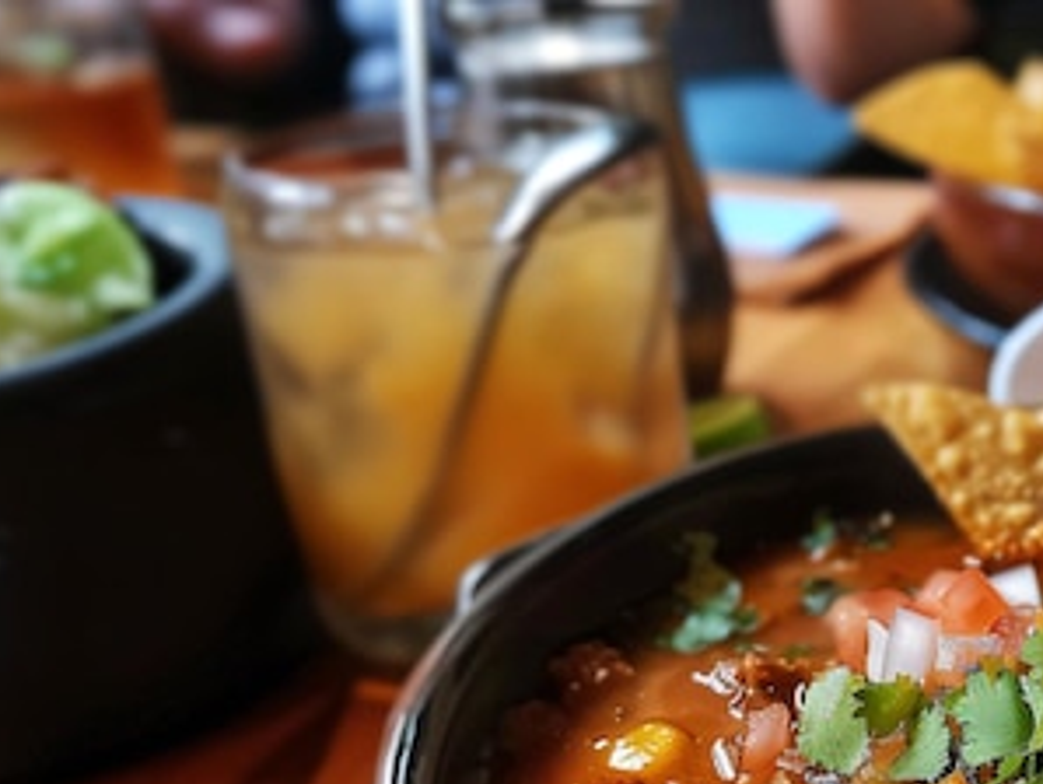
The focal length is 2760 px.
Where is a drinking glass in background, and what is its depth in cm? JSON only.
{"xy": [449, 355], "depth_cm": 49.5}
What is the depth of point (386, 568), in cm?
51.5
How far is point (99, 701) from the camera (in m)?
0.50
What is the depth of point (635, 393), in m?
0.52
